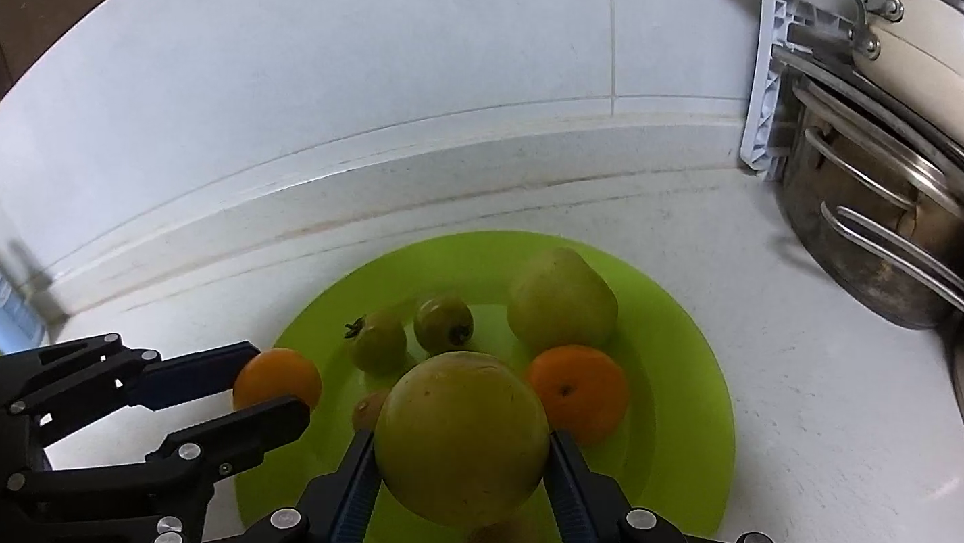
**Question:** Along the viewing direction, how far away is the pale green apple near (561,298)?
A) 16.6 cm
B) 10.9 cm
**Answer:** A

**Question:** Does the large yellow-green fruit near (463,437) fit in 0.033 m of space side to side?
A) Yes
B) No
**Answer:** B

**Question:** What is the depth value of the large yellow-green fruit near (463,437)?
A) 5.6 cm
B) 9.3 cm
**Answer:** B

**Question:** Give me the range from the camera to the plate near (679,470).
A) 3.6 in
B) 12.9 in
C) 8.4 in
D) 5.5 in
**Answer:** D

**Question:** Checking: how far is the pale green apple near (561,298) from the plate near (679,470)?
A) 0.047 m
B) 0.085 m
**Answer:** B

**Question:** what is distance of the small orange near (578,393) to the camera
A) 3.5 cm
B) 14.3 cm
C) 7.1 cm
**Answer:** B

